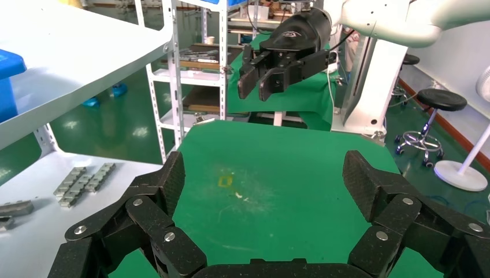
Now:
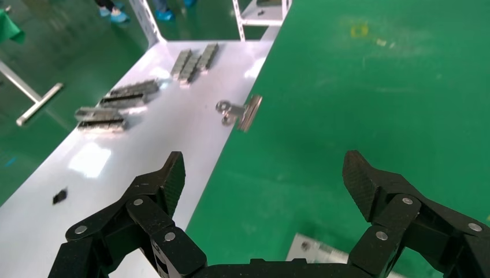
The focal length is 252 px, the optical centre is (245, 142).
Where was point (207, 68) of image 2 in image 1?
[96, 189]
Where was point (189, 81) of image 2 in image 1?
[72, 203]
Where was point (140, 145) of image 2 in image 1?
out of view
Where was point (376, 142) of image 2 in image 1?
out of view
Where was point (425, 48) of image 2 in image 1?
[268, 205]
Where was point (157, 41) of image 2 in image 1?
[53, 151]
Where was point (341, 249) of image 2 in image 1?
out of view
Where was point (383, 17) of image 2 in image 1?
[247, 169]
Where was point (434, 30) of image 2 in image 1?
[278, 188]
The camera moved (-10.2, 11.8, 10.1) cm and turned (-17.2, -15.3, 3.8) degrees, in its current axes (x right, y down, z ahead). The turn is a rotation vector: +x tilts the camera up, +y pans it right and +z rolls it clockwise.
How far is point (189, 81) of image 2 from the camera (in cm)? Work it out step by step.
In image 1: (72, 203)
Lens distortion: small
With the camera's turn undone = (72, 203) rotated by (17.2, 15.3, -3.8) degrees = (162, 131)
Shift in y = 131 - 81 = 50 px
Pixels from centre = 131 - 142 = -11 px
Depth = (focal length * move down - pixels from centre * move ahead) / shift = (252 * 11.8 - (-11) * 10.1) / 50 = (2973.6 - (-111.1)) / 50 = 3084.7 / 50 = 61.7 cm
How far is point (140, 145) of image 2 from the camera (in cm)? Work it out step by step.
In image 1: out of view, so can't triangulate
Estimated depth ~ 51.4 cm
